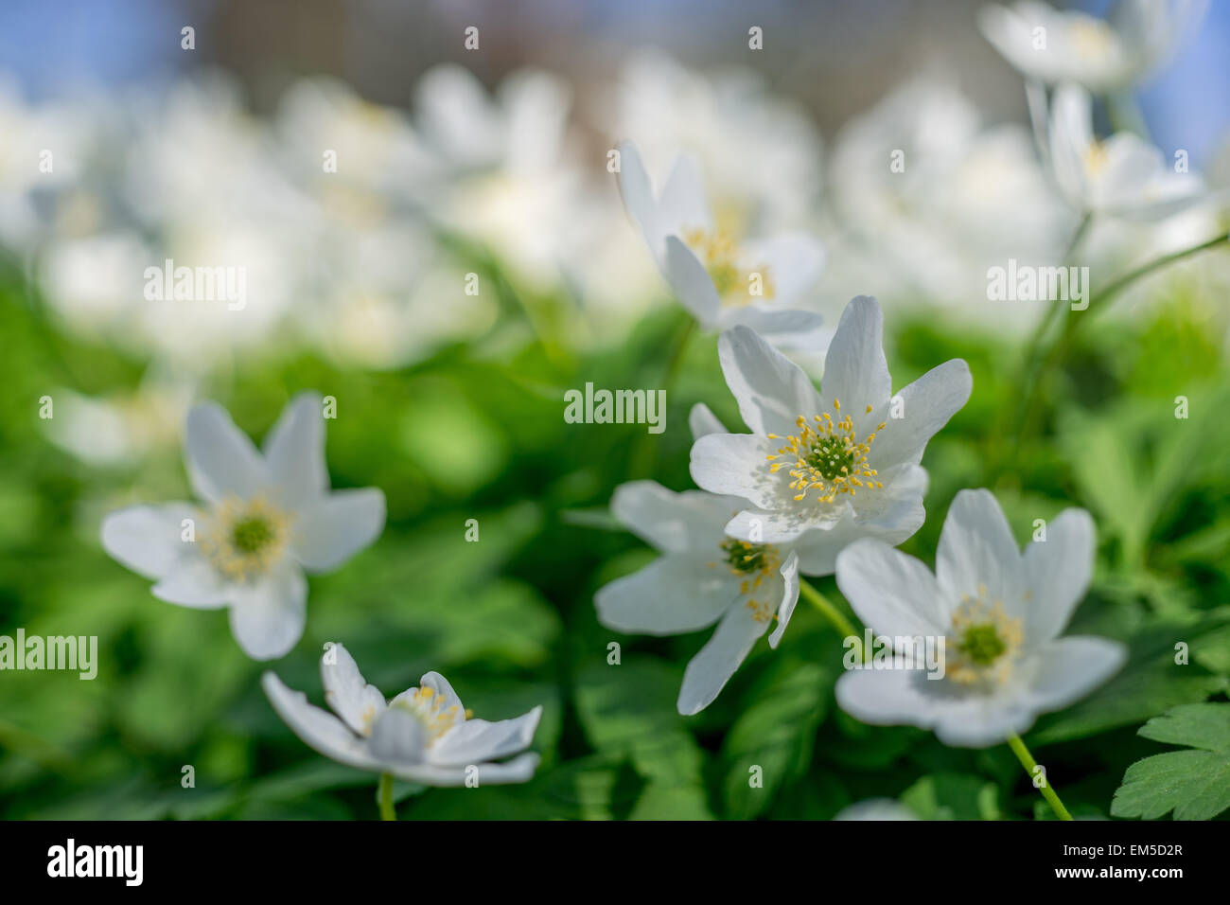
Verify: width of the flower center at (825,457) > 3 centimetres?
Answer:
nope
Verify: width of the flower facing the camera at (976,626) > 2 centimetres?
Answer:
yep
